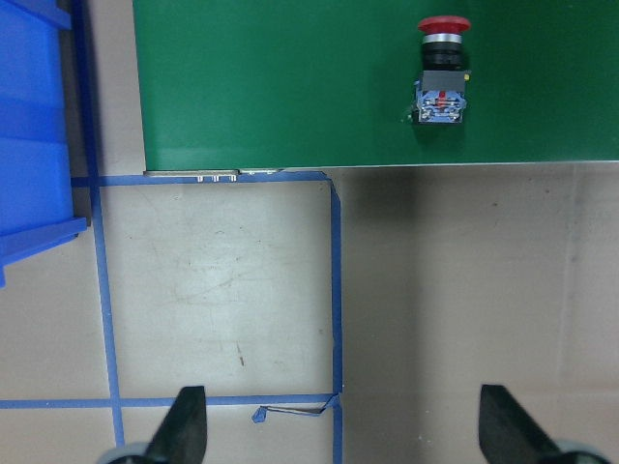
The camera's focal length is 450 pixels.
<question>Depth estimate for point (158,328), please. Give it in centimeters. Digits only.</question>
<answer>47.4</answer>
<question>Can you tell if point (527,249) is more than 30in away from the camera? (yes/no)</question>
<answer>No.</answer>
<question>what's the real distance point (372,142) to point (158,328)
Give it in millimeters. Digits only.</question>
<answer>294</answer>
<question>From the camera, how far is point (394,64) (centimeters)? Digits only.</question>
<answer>36.3</answer>
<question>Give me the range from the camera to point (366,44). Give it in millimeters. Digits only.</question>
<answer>361</answer>
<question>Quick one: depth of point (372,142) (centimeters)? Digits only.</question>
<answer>37.2</answer>
